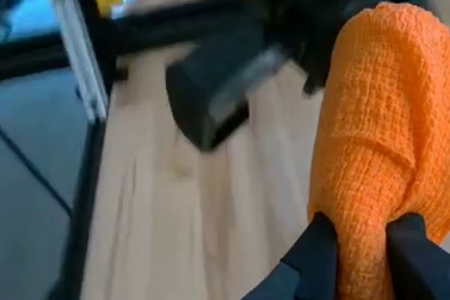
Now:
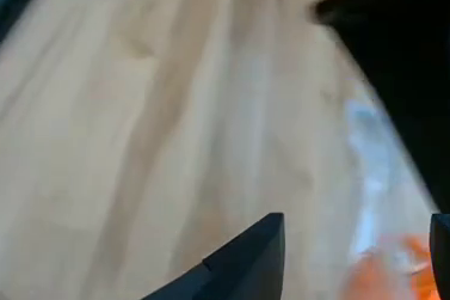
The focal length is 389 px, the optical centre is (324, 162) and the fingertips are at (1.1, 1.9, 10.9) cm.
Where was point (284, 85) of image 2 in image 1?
[304, 142]
